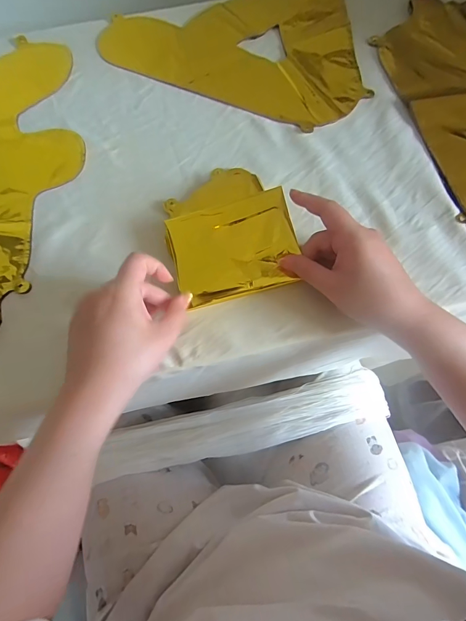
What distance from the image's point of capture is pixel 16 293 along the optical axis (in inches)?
14.34

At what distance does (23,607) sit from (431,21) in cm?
81.8

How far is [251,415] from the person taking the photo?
0.533 metres

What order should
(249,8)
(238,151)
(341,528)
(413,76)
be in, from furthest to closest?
1. (249,8)
2. (413,76)
3. (238,151)
4. (341,528)

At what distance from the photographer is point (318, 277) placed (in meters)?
0.337

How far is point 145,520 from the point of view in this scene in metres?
0.468

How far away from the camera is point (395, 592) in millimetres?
287

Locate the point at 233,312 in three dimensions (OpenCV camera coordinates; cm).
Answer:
(0.0, 0.2, 35.7)

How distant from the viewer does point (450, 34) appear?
1.669 feet

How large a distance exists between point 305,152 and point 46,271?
33.3 cm

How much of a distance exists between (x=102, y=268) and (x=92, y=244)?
1.37 inches

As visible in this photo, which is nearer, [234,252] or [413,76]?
[234,252]

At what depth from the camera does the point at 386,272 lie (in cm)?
30.8

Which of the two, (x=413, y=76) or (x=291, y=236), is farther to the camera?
(x=413, y=76)

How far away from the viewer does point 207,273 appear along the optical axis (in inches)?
14.29

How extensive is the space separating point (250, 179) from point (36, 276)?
10.34 inches

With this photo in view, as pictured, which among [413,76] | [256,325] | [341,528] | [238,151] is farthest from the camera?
[413,76]

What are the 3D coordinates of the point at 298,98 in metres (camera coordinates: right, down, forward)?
(0.085, -0.278, 0.473)

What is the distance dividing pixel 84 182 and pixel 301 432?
44.4 centimetres

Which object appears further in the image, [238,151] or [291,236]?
[238,151]

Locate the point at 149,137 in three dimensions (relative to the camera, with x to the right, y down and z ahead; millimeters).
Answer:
(-107, -220, 451)

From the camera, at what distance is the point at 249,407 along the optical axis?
1.771 ft

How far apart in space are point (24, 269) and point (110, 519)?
1.139 ft
